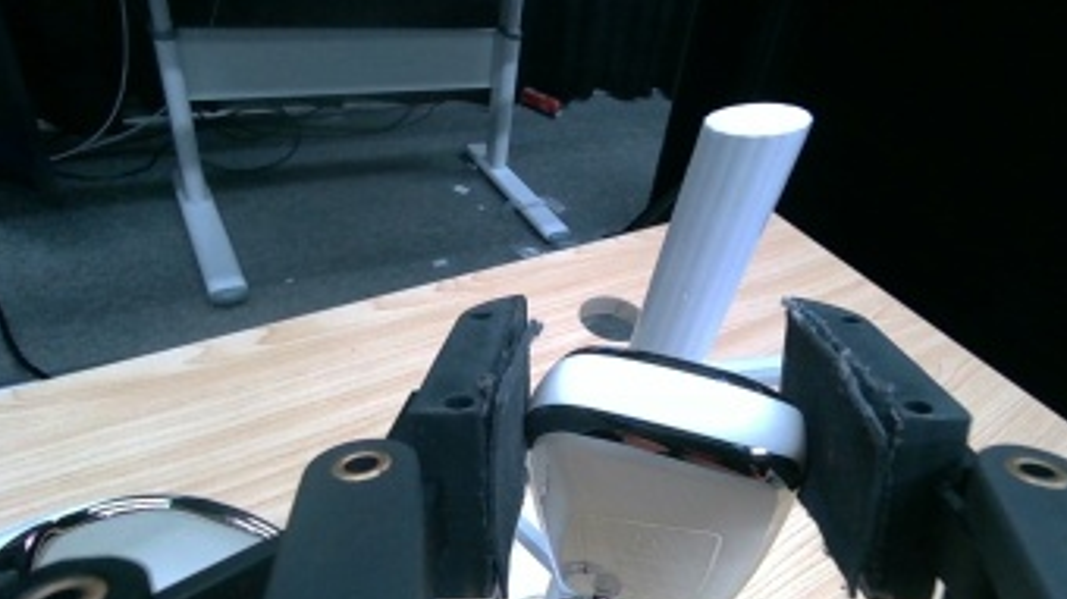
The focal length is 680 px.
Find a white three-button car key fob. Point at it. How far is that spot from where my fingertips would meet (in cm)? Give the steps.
Where the fingertips would meet: pixel (648, 359), depth ≈ 11.4 cm
White three-button car key fob: pixel (666, 440), depth ≈ 8.8 cm
Ahead = object depth − fingertip depth = 8.8 − 11.4 = -2.6 cm
Right of the fingertips ≈ 0.0 cm
Down from the fingertips ≈ 0.9 cm
Total distance = √(ahead² + right² + down²) = √((-2.6)² + 0.0² + 0.9²) = 2.8 cm
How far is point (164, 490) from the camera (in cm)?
32.6
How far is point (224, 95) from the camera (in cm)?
143.1
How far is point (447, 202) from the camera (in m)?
1.73
